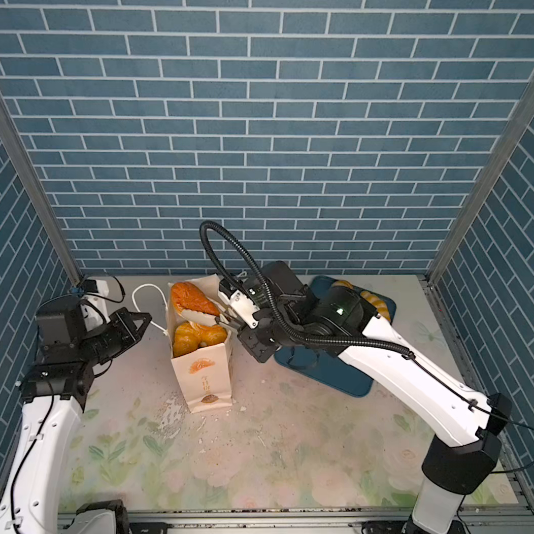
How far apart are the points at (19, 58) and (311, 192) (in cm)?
74.7
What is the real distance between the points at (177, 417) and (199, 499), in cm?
20.0
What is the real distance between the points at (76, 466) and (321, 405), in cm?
59.9
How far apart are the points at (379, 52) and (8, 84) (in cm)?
81.5
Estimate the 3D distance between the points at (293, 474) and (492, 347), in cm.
62.5
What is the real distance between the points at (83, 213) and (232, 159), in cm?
47.5
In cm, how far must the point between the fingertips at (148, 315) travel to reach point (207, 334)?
18.1
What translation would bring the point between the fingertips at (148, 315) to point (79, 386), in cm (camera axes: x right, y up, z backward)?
-4.3, -9.7, 22.2
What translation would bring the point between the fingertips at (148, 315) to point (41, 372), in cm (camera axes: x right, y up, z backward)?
-9.4, -7.7, 23.0
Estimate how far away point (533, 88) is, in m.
0.822
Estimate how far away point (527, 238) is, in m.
0.874
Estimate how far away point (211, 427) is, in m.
0.917
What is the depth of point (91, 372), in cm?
58.1
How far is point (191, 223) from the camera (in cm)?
112.2
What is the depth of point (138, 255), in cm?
123.5
